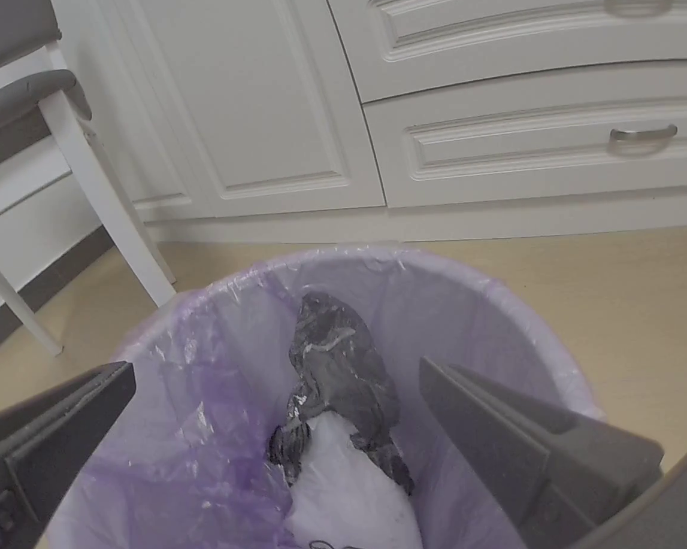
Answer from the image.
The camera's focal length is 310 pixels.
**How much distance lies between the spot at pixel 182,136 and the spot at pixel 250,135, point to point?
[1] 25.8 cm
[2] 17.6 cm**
2

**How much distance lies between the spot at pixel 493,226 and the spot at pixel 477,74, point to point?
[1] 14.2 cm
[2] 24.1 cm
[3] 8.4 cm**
2

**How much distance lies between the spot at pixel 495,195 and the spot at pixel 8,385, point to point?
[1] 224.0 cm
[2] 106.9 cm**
2

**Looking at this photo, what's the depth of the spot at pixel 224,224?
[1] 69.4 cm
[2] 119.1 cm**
1

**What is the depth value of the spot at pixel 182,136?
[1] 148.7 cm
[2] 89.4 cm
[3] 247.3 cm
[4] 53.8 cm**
4

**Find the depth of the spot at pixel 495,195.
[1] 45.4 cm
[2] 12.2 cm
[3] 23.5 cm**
1

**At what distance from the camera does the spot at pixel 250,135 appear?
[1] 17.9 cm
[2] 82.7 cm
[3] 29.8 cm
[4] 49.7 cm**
4

